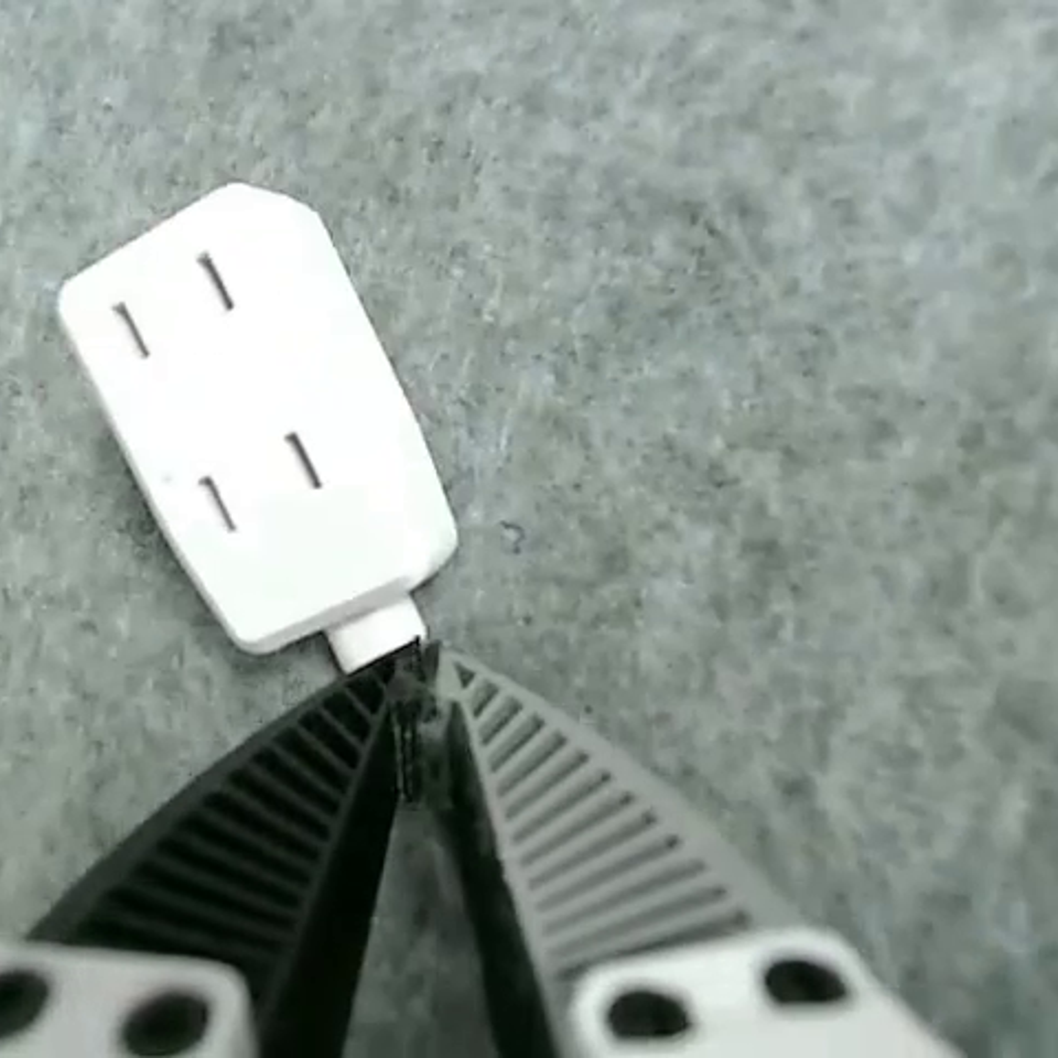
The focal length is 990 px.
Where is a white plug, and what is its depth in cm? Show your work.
Pixel: (225, 342)
Edge pixels: (146, 496), (395, 377)
Apparent span = √((395 - 146)² + (496 - 377)²) = 276 px
True span ≈ 3.2 cm
Depth = focal length · true span / apparent span = 990 · 3.2 / 276 = 11.5 cm
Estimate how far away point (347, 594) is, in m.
0.11
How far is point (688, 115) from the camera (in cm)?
11.3
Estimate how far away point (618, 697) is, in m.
0.11
